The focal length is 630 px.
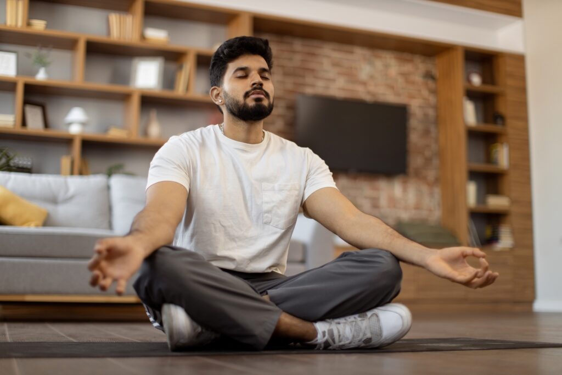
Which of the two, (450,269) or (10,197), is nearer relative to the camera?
(450,269)

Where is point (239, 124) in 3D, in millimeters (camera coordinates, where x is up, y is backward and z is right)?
(199, -1997, -131)

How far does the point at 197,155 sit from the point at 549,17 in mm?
5287

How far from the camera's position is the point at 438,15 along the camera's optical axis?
236 inches

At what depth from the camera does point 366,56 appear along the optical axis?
616 cm

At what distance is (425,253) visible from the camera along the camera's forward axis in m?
1.62

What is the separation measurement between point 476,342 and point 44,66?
4.03 metres

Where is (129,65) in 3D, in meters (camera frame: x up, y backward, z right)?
(1.03, -5.30, -1.28)

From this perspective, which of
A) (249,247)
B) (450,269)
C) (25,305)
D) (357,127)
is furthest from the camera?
(357,127)

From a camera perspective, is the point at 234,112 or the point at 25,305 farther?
the point at 25,305

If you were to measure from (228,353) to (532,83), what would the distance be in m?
5.61

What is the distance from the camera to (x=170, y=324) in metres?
1.56

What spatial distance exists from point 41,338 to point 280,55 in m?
4.15

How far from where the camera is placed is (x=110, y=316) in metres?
3.70

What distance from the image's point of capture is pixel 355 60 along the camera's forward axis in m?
6.11

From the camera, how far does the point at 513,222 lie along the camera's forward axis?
6.09 m

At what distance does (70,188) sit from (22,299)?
956mm

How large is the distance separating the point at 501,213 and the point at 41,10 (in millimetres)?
4583

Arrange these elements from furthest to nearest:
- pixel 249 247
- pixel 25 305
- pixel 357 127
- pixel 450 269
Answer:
1. pixel 357 127
2. pixel 25 305
3. pixel 249 247
4. pixel 450 269

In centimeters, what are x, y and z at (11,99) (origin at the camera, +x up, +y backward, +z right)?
(68, -493, -211)

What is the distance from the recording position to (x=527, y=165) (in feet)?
20.4

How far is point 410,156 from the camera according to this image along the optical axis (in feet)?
20.5
